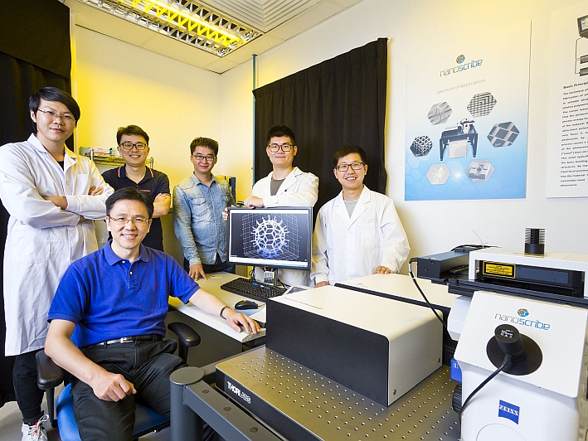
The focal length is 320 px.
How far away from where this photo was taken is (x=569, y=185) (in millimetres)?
1700

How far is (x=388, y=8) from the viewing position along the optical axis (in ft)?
7.76

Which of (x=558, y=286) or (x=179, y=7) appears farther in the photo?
(x=179, y=7)

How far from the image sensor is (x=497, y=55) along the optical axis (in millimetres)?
1896

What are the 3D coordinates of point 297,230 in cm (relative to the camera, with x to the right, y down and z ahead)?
(2, 5, 176)

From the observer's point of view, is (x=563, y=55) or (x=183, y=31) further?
(x=183, y=31)

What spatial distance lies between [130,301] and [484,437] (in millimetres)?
1390

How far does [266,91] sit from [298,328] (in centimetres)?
287

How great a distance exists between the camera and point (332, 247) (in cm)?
220

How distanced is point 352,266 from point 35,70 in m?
2.64

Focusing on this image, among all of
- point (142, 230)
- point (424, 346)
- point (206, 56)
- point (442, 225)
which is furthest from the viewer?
point (206, 56)

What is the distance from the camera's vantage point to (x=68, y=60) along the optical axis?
2.51m

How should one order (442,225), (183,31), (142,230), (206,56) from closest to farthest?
(142,230), (442,225), (183,31), (206,56)

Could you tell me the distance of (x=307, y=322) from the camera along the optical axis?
2.67ft

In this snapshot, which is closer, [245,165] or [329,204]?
[329,204]

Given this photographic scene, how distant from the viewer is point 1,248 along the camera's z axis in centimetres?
206

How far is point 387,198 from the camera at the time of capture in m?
2.16

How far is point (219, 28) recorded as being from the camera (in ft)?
8.90

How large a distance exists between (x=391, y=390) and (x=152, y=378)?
109 cm

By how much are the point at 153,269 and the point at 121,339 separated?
0.33 meters

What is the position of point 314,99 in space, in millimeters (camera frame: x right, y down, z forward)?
(176, -1044, 2795)

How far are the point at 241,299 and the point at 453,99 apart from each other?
1787mm

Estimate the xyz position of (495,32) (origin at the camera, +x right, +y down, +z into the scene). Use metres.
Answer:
(1.16, -1.08, 1.90)
